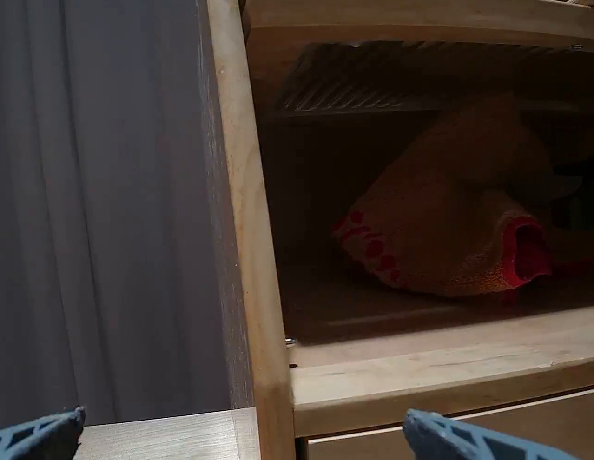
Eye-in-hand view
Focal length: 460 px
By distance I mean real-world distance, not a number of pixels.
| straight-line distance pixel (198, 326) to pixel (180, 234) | 0.22 meters. |
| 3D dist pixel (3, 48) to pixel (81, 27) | 0.17 meters. |
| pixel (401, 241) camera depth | 0.33 meters. |
